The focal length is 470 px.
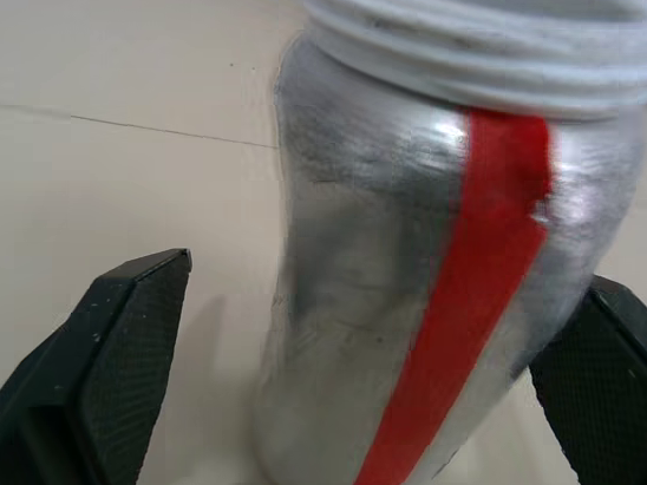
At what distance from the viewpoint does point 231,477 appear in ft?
0.373

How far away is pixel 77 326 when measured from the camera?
0.064 m

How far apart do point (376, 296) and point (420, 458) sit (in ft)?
0.137

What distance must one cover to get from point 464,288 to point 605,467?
0.125 ft

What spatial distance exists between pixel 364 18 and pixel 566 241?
3.7 cm

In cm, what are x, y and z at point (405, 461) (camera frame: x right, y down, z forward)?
(1.5, 4.1, 8.6)

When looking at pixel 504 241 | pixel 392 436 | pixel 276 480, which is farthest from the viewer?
pixel 276 480

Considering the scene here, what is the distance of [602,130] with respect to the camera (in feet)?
0.205

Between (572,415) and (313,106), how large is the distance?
0.065 m

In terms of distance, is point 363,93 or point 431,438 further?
point 431,438

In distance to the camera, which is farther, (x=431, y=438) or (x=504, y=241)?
(x=431, y=438)

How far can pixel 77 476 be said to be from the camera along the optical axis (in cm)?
6.1

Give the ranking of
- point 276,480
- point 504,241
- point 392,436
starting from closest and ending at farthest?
point 504,241 < point 392,436 < point 276,480

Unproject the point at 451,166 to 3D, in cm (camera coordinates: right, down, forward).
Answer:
(1.5, -0.9, 5.5)

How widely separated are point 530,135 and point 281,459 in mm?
85

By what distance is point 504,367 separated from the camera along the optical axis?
7.3cm

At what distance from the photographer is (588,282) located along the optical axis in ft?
0.242

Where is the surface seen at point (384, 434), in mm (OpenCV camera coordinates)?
(10, 33, 80)

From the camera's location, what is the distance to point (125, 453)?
68 millimetres

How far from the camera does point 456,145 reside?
0.055 meters

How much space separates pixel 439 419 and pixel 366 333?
0.022 metres

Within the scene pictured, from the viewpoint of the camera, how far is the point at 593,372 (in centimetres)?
7.2

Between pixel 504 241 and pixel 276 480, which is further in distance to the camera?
pixel 276 480
